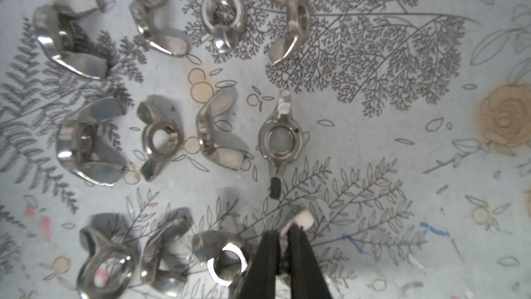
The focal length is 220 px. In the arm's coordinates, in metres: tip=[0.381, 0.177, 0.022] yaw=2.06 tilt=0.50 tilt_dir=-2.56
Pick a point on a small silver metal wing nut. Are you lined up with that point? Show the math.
Small silver metal wing nut: at (73, 5)
Where the gripper would land: (285, 242)
Gap right in the picture ≈ -0.095 m
Gap up in the picture ≈ 0.097 m
Picture right, in the arm's axes = (cos(yaw), sin(yaw)) = (cos(2.06), sin(2.06)) = (-0.470, 0.883)
Picture up, in the arm's axes = (-sin(yaw), cos(yaw)) = (-0.883, -0.470)
Move = gap right × picture right + gap up × picture up = -0.095 × (-0.470, 0.883) + 0.097 × (-0.883, -0.470) = (-0.041, -0.129) m
Target = tip + move = (0.381, 0.177) + (-0.041, -0.129) = (0.340, 0.048) m
Distance to move = √((-0.041)² + (-0.129)²) = 0.135 m
Lined up (within 0.02 m)? 0.135 ≥ 0.02, so no
